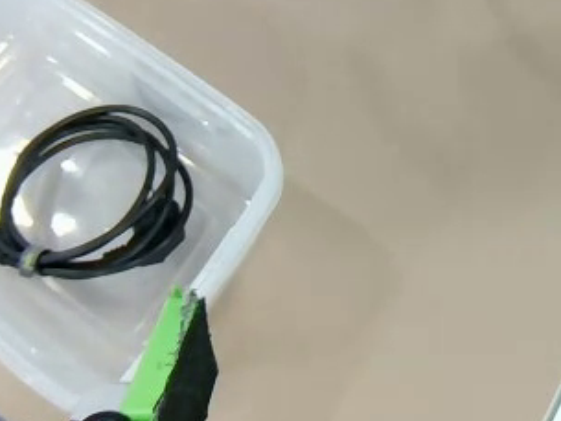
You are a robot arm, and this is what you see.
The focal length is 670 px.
Input: Camera distance of point (26, 48), in centimetres? No need to be exact.
Output: 55 cm.
Input: Camera distance of point (396, 175), in centimetres? No need to be exact.
Output: 51 cm.
Input: Camera distance of point (466, 361), in centimetres? No need to be exact.
Output: 46 cm.
Input: Camera distance of point (457, 94), in centimetres? No need to be exact.
Output: 52 cm.
